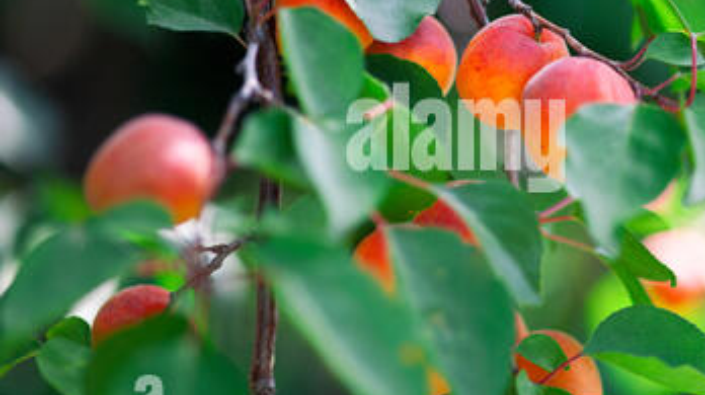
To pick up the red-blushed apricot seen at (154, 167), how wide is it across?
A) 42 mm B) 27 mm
A)

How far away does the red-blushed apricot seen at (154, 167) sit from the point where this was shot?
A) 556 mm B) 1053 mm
A)

